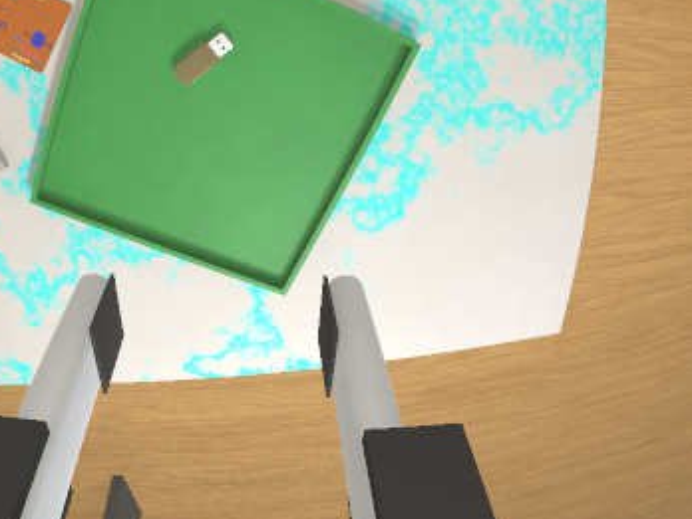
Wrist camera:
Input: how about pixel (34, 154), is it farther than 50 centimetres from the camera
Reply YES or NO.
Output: NO
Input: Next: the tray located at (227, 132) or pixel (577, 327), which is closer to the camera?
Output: the tray located at (227, 132)
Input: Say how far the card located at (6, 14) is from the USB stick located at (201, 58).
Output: 14.0 centimetres
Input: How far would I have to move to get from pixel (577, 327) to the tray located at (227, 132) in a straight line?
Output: 167.0 centimetres
